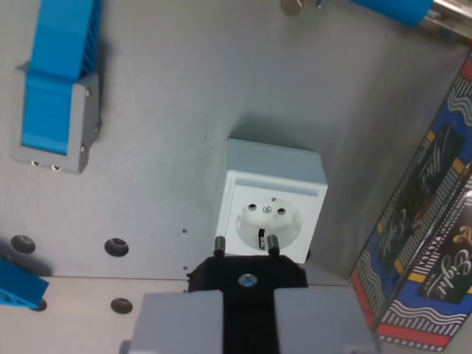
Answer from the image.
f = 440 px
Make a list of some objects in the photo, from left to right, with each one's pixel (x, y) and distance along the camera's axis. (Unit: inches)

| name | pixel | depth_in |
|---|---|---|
| blue plastic part | [19, 287] | 12.8 |
| blue plastic part | [64, 51] | 9.4 |
| white power socket | [280, 192] | 10.3 |

